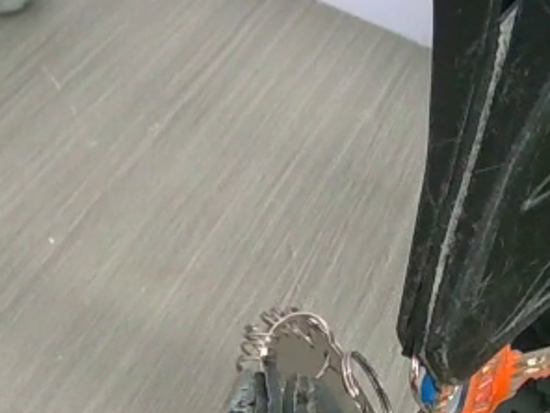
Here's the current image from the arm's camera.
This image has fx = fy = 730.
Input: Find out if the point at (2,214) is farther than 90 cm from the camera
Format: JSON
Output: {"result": false}
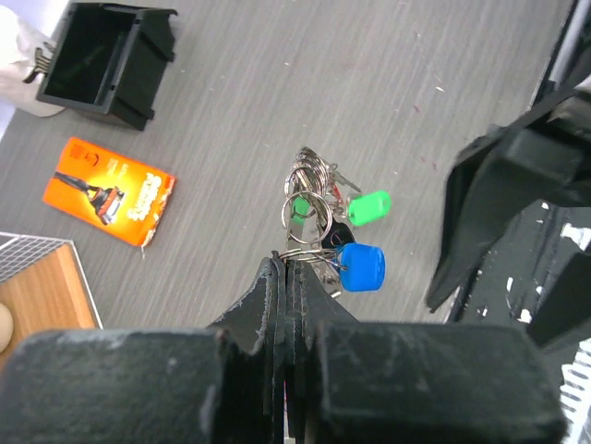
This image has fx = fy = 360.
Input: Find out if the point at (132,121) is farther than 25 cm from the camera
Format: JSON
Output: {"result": true}
